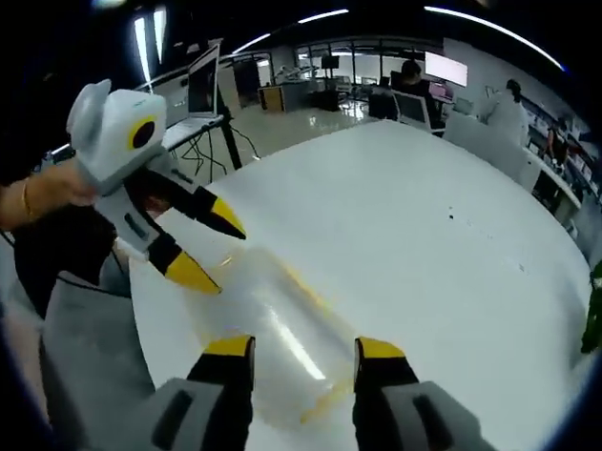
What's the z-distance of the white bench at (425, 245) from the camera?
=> Roughly 11 inches.
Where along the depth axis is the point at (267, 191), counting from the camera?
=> I'd estimate 17 inches.
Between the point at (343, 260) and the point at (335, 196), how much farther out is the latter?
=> 5 inches, approximately.
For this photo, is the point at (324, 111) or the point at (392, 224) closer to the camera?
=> The point at (392, 224) sits closer.
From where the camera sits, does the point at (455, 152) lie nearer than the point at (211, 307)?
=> No.
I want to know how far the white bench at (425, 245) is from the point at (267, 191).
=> I'd say 13 inches.
